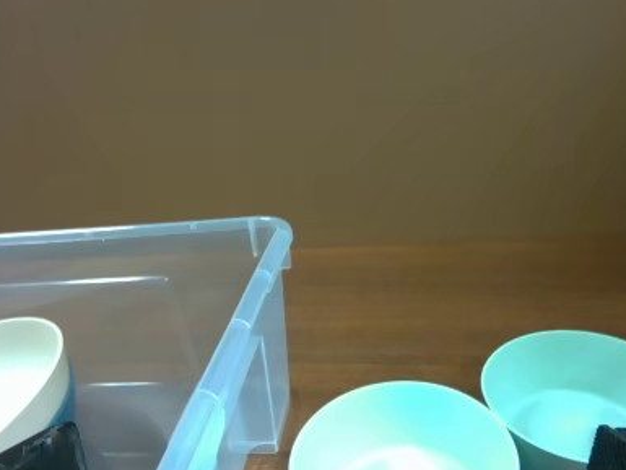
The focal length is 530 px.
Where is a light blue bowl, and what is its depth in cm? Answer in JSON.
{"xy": [405, 459], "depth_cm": 32.6}
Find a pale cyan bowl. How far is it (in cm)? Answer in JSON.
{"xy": [574, 381], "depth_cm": 36.5}
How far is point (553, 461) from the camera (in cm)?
27.6
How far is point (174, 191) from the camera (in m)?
0.629
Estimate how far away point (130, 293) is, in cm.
38.5
